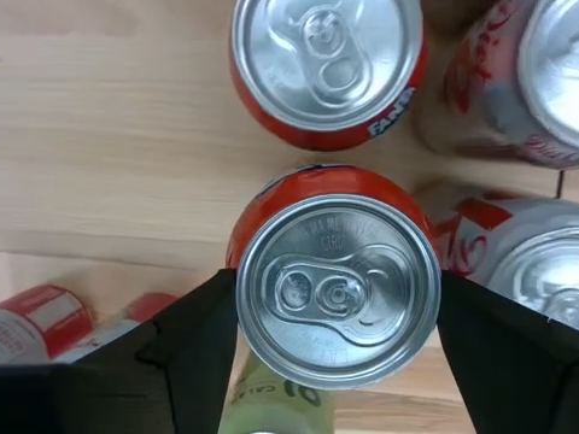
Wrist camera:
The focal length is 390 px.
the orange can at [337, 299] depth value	10.8 cm
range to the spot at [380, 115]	12.4 cm
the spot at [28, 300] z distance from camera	28.2 cm
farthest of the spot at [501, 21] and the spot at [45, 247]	The spot at [45, 247]
